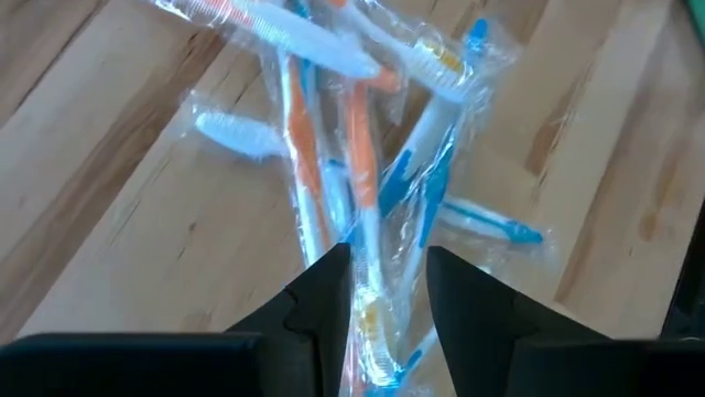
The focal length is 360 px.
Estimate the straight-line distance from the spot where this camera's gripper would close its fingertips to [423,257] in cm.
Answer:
5.5

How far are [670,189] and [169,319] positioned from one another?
0.32 meters

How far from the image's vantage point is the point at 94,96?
13.9cm

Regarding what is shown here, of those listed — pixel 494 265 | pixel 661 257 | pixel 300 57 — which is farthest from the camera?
pixel 661 257

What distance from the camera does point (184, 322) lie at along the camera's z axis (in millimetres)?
147

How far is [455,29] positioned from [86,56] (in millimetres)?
174

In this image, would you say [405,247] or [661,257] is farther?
[661,257]

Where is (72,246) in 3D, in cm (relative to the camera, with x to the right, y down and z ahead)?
(-10.8, 1.7, 13.5)

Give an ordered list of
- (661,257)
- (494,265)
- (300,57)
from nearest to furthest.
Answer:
(300,57)
(494,265)
(661,257)

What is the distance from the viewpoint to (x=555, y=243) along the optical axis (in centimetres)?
21.3

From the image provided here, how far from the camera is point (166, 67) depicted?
147 mm

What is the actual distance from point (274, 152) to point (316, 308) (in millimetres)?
94

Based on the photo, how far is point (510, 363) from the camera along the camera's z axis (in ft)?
0.19

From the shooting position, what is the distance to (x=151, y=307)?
143 millimetres

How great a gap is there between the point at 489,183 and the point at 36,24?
21.3 centimetres

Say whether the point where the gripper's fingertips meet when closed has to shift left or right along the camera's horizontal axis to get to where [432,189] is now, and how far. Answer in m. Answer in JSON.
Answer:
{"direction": "right", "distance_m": 0.025}

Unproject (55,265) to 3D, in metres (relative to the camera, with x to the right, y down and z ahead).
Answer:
(-0.113, 0.024, 0.133)

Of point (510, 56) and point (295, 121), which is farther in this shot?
point (510, 56)

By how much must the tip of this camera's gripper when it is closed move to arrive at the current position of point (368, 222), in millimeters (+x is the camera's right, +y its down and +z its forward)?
(-4, -11, 37)

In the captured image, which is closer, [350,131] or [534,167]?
[350,131]

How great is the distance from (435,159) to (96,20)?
150 millimetres

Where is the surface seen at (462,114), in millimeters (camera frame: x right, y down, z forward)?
(48, -39, 159)

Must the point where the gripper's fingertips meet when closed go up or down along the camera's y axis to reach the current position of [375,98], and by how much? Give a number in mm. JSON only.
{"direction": "up", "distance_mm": 61}

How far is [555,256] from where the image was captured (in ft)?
0.70

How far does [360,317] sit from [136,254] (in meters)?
0.09

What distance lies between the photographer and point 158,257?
0.473 feet

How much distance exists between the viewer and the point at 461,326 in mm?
77
